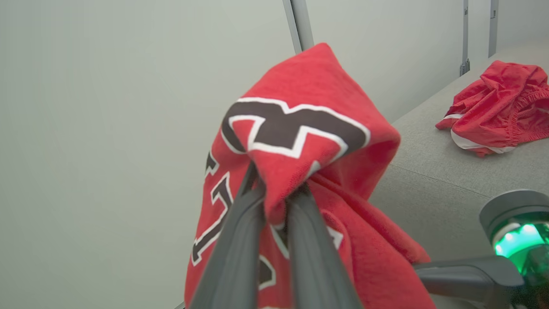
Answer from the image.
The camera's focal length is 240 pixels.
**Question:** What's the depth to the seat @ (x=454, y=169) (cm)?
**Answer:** 42.2

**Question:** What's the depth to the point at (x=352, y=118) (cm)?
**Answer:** 9.4

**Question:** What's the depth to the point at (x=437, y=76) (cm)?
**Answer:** 117.5

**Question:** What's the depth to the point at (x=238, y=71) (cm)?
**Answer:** 60.6

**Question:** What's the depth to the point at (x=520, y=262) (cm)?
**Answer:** 12.3

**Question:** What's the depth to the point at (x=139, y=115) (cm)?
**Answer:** 51.7

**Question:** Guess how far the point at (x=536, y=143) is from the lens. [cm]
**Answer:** 38.2

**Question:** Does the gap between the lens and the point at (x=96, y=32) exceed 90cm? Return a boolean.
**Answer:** False

